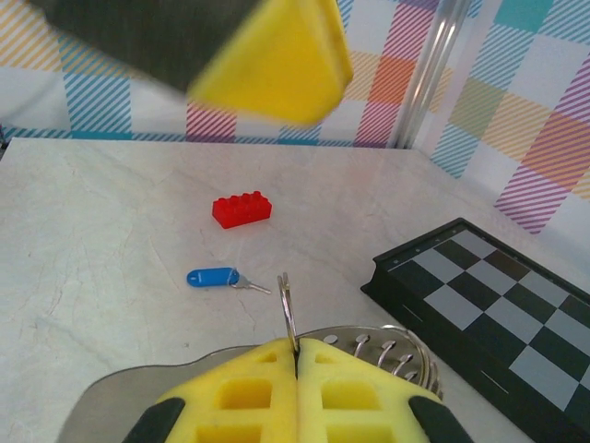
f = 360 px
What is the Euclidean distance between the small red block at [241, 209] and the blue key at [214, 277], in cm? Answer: 10.6
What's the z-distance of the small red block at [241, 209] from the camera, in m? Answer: 0.418
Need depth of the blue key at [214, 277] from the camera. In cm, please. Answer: 33.7
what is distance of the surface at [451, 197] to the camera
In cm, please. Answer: 60.6
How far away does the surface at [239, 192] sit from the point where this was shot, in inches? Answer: 19.1
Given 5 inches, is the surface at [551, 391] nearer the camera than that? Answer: no
